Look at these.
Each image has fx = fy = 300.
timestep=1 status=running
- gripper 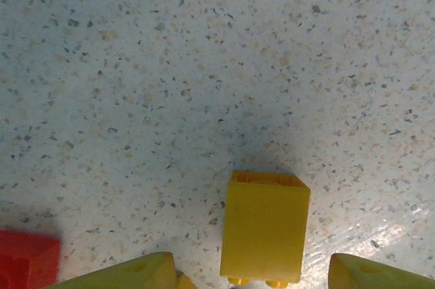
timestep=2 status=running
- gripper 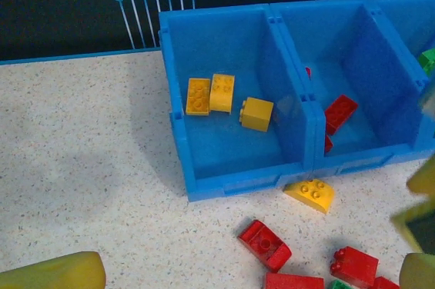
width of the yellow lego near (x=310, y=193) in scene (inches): 1.4
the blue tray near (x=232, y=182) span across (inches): 5.9
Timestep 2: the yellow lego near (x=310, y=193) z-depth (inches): 15.3
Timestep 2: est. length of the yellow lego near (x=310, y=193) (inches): 2.2
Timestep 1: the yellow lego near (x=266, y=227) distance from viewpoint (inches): 4.5
